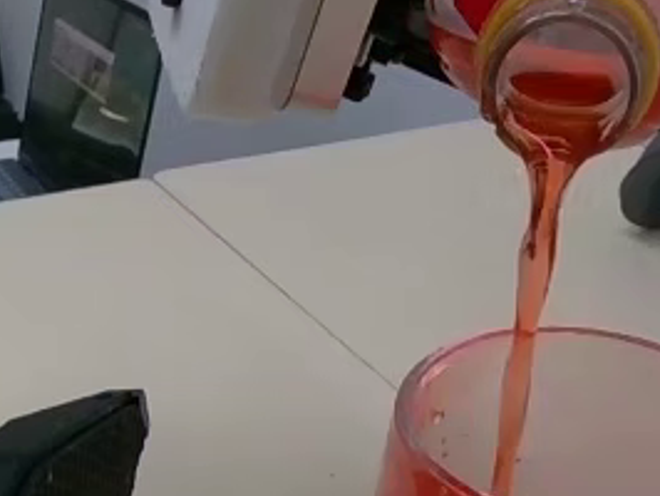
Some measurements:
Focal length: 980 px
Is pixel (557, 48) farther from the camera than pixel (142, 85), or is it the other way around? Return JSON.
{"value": "pixel (142, 85)"}
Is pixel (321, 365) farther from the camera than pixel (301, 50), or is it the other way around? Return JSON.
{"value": "pixel (321, 365)"}
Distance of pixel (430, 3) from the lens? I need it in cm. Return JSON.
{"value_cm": 17.8}
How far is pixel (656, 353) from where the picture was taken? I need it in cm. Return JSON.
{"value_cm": 17.5}
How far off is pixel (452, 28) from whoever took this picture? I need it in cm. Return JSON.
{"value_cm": 17.3}
